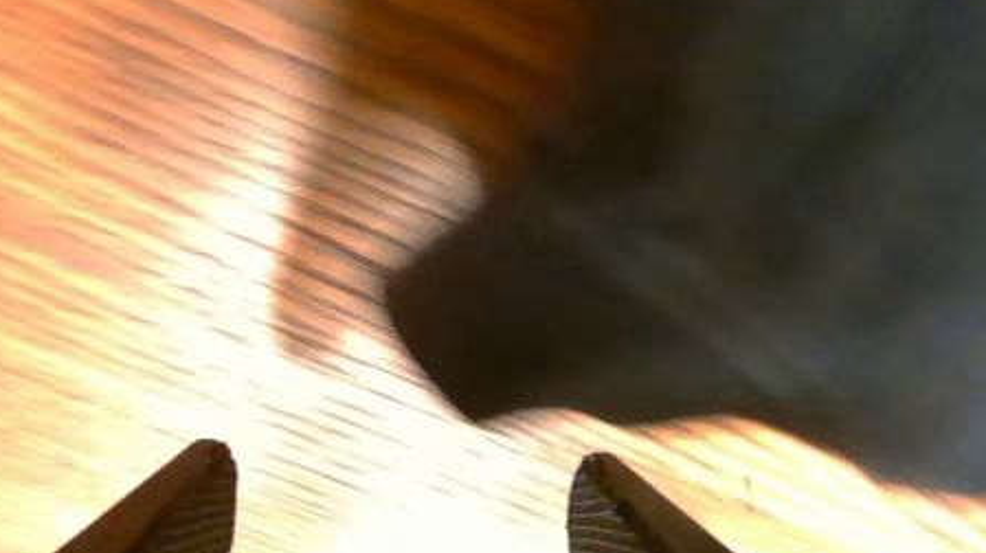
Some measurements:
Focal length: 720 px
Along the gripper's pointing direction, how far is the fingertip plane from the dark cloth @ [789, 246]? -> Around 8 mm to go.
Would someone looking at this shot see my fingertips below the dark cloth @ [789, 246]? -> Yes.
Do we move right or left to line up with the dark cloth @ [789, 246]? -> Hmm, right.
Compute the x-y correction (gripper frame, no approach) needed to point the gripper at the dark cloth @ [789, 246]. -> Move the gripper 48 mm to the right and 31 mm up.
